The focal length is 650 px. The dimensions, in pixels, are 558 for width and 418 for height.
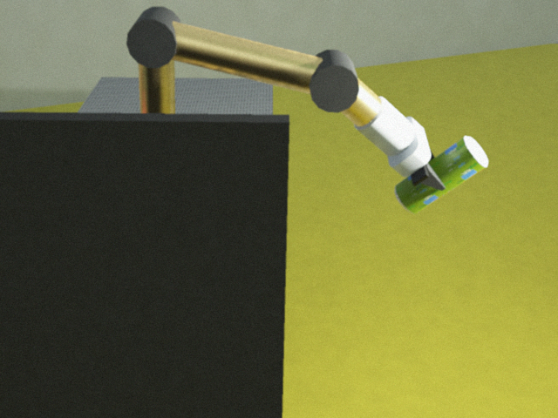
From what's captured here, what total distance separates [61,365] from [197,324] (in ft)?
0.592

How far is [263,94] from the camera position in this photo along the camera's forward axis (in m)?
2.282

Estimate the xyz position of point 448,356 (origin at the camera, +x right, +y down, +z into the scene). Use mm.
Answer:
(597, 520, 2283)

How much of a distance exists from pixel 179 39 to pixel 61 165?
26.2 cm

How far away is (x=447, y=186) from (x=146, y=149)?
0.476m

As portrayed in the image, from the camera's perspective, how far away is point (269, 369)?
793 millimetres

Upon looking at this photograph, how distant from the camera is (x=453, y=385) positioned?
216.5cm

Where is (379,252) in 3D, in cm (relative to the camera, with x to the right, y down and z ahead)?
(44.0, 19.3, 283.5)

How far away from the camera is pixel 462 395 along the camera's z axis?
6.973 ft

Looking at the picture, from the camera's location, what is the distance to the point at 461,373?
7.264ft

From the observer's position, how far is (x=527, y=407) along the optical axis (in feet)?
6.849

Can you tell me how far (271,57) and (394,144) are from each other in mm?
205

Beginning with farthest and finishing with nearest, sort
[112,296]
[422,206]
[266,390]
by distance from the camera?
[422,206]
[266,390]
[112,296]

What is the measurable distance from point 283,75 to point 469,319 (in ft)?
6.158

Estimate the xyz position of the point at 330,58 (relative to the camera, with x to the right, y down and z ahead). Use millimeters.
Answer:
(65, -192, 827)

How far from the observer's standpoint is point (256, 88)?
2335 millimetres

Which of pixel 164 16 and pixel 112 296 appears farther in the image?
pixel 164 16

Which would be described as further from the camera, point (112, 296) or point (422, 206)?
point (422, 206)

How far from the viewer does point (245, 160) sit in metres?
0.649

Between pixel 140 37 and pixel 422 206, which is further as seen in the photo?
pixel 422 206

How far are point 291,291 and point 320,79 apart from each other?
184.7 centimetres

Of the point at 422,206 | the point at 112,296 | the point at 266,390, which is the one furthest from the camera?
the point at 422,206

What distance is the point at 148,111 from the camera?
878 millimetres
